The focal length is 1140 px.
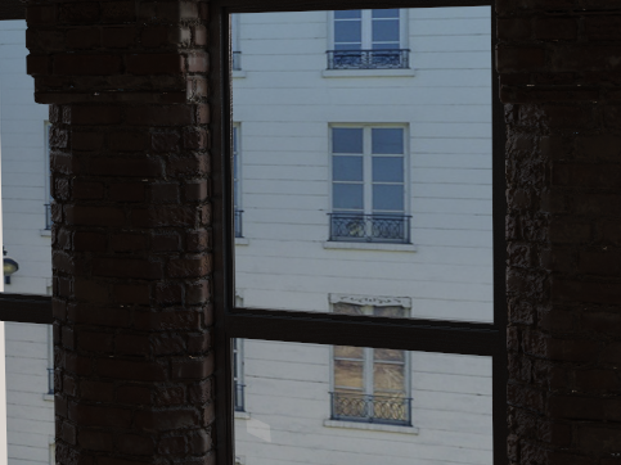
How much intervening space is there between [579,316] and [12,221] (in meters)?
1.92

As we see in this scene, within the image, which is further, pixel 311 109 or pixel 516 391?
pixel 311 109

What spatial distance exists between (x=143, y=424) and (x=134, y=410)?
0.05 metres

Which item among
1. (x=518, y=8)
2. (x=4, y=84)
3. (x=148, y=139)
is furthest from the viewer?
(x=4, y=84)

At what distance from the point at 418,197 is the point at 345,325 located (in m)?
0.45

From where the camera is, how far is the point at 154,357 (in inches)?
139

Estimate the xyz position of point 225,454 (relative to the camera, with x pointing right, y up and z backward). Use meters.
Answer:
(-0.26, -0.68, -3.66)

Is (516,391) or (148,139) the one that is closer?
(516,391)

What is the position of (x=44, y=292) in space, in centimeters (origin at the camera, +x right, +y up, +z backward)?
(-89, -19, -386)

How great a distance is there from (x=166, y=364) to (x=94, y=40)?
1004mm

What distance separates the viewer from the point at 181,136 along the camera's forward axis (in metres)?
3.45

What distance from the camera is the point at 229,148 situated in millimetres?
3542

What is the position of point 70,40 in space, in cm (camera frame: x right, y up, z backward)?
(-73, 58, -343)

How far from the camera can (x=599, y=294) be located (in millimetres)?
3016

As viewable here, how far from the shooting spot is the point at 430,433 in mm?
3422

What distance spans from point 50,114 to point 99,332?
70cm

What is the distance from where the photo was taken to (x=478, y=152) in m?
3.27

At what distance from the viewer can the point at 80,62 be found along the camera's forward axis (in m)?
3.43

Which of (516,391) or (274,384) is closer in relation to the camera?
(516,391)

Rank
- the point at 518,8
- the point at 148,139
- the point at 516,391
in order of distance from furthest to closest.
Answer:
the point at 148,139 > the point at 516,391 > the point at 518,8

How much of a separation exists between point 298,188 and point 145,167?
1.53 ft

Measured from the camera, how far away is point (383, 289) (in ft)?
11.3

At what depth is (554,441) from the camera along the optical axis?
3.12 metres
